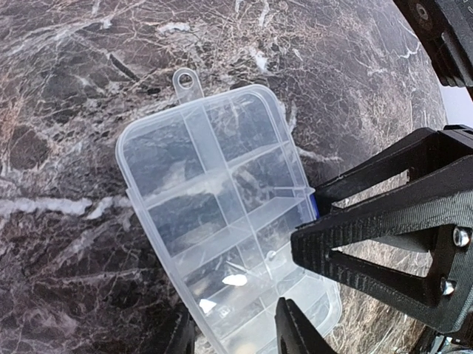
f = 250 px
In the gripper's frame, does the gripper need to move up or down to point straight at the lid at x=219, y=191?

Up

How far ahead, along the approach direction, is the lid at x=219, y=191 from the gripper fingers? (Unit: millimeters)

33 mm

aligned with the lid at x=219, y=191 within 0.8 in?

No

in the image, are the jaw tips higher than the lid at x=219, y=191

No

